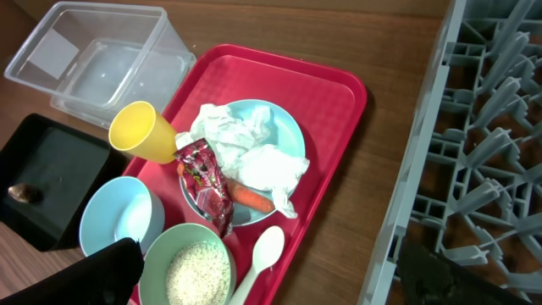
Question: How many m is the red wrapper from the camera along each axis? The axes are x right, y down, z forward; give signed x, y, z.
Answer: (-0.083, 0.038, 0.358)

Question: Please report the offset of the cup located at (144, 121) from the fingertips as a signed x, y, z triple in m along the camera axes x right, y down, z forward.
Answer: (-0.184, -0.080, 0.313)

